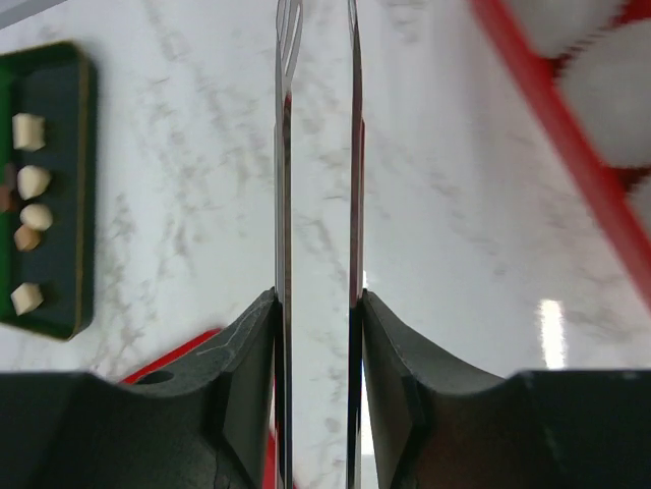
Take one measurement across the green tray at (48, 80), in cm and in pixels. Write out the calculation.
Real size ≈ 31.7 cm
Edge pixels: (48, 45), (48, 335)
Size in the image = 335 − 45 = 290 px
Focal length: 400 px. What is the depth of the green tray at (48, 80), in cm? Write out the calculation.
Distance = focal length × real size / size in the image = 400 × 31.7 / 290 = 43.7 cm
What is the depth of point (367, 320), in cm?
12.2
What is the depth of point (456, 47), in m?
0.267
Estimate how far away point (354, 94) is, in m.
0.299
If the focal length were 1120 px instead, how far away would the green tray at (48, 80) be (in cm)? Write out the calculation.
Distance = focal length × real size / size in the image = 1120 × 31.7 / 290 = 122.4 cm
